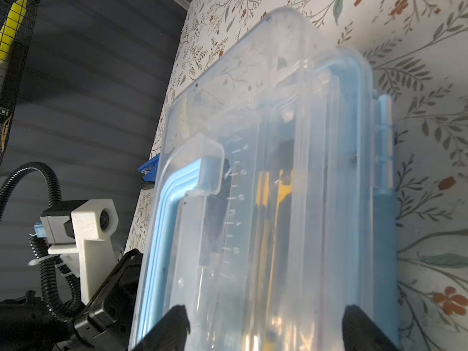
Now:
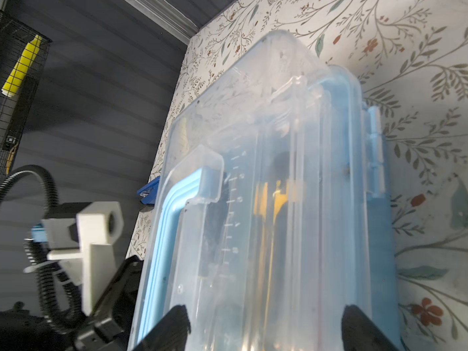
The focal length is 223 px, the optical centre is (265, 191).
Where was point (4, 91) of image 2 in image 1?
out of view
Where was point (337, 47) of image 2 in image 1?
[358, 10]
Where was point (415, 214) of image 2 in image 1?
[443, 198]
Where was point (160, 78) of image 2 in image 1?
[159, 47]
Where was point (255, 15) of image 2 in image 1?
out of view
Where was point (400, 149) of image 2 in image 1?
[428, 127]
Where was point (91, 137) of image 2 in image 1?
[88, 110]
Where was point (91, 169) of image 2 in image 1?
[89, 144]
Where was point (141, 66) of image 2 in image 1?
[138, 34]
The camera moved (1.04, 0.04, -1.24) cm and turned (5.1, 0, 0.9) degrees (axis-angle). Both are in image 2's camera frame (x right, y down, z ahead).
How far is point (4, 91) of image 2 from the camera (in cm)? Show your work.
In image 1: out of view, so can't triangulate
Depth ≈ 39.1 cm
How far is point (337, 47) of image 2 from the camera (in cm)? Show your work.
In image 1: (358, 10)
Lens distortion: small, but non-square pixels can throw off triangulation
Depth ≈ 24.3 cm
